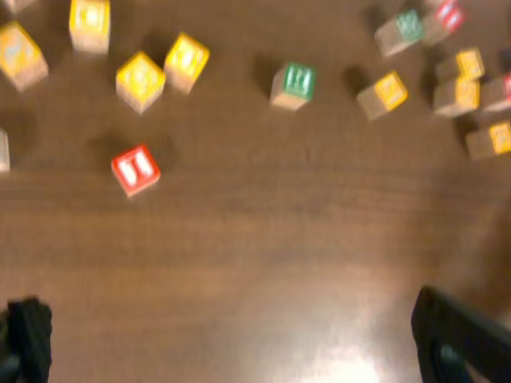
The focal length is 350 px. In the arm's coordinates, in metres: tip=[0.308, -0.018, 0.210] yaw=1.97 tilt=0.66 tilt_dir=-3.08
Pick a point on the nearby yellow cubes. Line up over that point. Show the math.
Nearby yellow cubes: pixel (141, 82)
Going straight down, the gripper lands at: (156, 267)
Gap right in the picture ≈ -0.023 m
Gap up in the picture ≈ 0.155 m
Picture right, in the arm's axes = (cos(yaw), sin(yaw)) = (cos(1.97), sin(1.97)) = (-0.389, 0.921)
Picture up, in the arm's axes = (-sin(yaw), cos(yaw)) = (-0.921, -0.389)
Move = gap right · picture right + gap up · picture up = -0.023 · (-0.389, 0.921) + 0.155 · (-0.921, -0.389) = (-0.134, -0.081) m
New position = tip + move = (0.308, -0.018) + (-0.134, -0.081) = (0.174, -0.099) m
Length of the move = √((-0.134)² + (-0.081)²) = 0.157 m
Lined up to begin with (within 0.02 m)? 0.157 ≥ 0.02, so no
